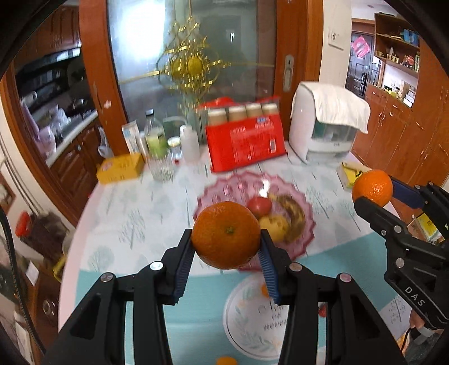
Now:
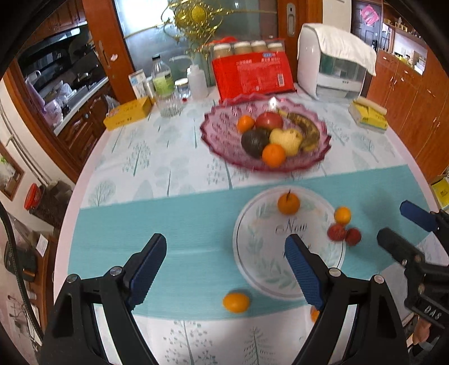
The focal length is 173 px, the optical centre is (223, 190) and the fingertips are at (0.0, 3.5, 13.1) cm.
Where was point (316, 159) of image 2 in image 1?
[299, 253]
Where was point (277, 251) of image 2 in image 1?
[259, 326]
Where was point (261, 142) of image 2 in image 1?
[249, 233]
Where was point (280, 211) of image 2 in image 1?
[263, 294]
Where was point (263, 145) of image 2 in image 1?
[251, 235]
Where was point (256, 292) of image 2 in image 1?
[242, 355]
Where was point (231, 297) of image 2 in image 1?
[223, 361]
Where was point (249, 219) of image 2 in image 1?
[236, 301]
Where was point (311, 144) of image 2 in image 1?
[296, 236]
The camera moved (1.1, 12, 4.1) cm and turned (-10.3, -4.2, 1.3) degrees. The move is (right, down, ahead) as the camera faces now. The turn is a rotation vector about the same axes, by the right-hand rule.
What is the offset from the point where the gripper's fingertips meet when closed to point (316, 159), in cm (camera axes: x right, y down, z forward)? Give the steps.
In image 1: (299, 253)
Lens distortion: too large to triangulate
Estimated depth ≈ 26.5 cm
Right of the camera ≈ 16.0 cm
Down from the camera ≈ -5.2 cm
Offset = (right, down, depth) − fingertips = (16.0, -5.2, 26.5) − (0.0, 3.5, 13.1) = (16.0, -8.7, 13.4) cm
Between the fingers? no
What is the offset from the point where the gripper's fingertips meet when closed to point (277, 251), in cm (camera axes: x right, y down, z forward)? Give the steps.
In image 1: (259, 326)
Lens distortion: too large to triangulate
Estimated depth ≈ 25.7 cm
Right of the camera ≈ 8.8 cm
Down from the camera ≈ 9.9 cm
Offset = (right, down, depth) − fingertips = (8.8, 9.9, 25.7) − (0.0, 3.5, 13.1) = (8.8, 6.4, 12.6) cm
Between the fingers? no
